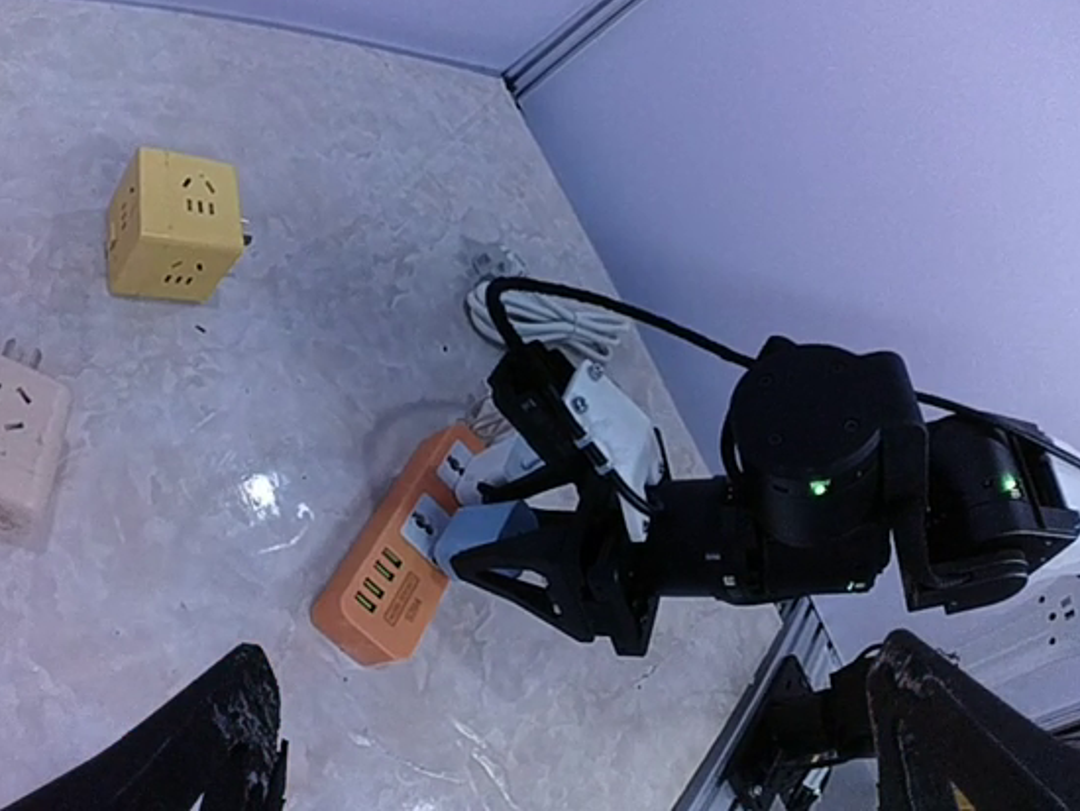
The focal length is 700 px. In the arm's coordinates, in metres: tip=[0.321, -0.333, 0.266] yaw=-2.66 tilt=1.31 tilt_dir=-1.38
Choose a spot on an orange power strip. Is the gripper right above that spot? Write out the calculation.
Orange power strip: at (376, 605)
Spot straight below the gripper: (137, 739)
Error right in the picture ≈ 0.096 m
Error up in the picture ≈ 0.093 m
Picture right, in the arm's axes = (cos(yaw), sin(yaw)) = (cos(-2.66), sin(-2.66)) = (-0.886, -0.463)
Picture up, in the arm's axes = (-sin(yaw), cos(yaw)) = (0.463, -0.886)
Move = error right * picture right + error up * picture up = 0.096 * (-0.886, -0.463) + 0.093 * (0.463, -0.886) = (-0.042, -0.127) m
New position = tip + move = (0.321, -0.333) + (-0.042, -0.127) = (0.279, -0.460) m
Distance to move = sqrt((-0.042)^2 + (-0.127)^2) = 0.134 m
Lined up (within 0.02 m)? 0.134 >= 0.02, so no
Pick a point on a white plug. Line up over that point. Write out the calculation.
White plug: at (0, 419)
Spot straight below the gripper: (137, 739)
Error right in the picture ≈ -0.101 m
Error up in the picture ≈ 0.089 m
Picture right, in the arm's axes = (cos(yaw), sin(yaw)) = (cos(-2.66), sin(-2.66)) = (-0.886, -0.463)
Picture up, in the arm's axes = (-sin(yaw), cos(yaw)) = (0.463, -0.886)
Move = error right * picture right + error up * picture up = -0.101 * (-0.886, -0.463) + 0.089 * (0.463, -0.886) = (0.131, -0.032) m
New position = tip + move = (0.321, -0.333) + (0.131, -0.032) = (0.452, -0.365) m
Distance to move = sqrt(0.131^2 + (-0.032)^2) = 0.135 m
Lined up already (within 0.02 m)? 0.135 >= 0.02, so no
